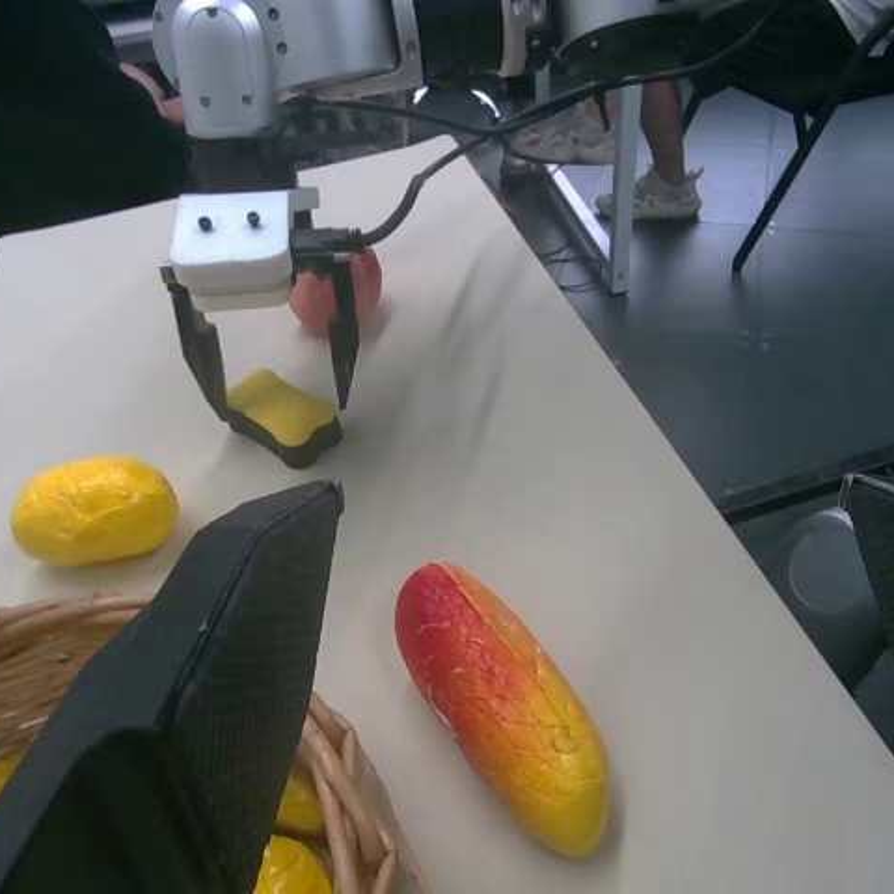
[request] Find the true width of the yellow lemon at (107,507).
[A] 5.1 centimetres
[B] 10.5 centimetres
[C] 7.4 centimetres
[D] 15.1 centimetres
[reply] [A]
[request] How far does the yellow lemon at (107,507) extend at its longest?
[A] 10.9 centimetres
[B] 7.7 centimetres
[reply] [B]
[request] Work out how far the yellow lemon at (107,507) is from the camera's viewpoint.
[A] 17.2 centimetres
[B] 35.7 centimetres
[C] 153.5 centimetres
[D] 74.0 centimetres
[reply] [B]
